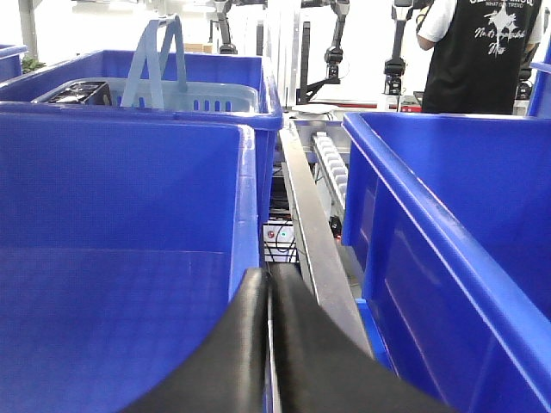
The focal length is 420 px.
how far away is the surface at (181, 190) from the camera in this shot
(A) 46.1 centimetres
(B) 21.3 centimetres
(A)
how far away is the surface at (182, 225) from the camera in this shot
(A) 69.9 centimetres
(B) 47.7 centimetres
(B)
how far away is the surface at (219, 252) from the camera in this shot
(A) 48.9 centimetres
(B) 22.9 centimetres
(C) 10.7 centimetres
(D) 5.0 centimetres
(A)
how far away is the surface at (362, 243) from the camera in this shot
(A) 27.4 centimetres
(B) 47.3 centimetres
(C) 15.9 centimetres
(B)
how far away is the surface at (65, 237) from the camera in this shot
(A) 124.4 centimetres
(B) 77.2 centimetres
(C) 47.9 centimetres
(C)
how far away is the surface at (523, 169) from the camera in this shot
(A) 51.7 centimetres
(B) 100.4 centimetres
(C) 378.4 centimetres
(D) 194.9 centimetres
(A)
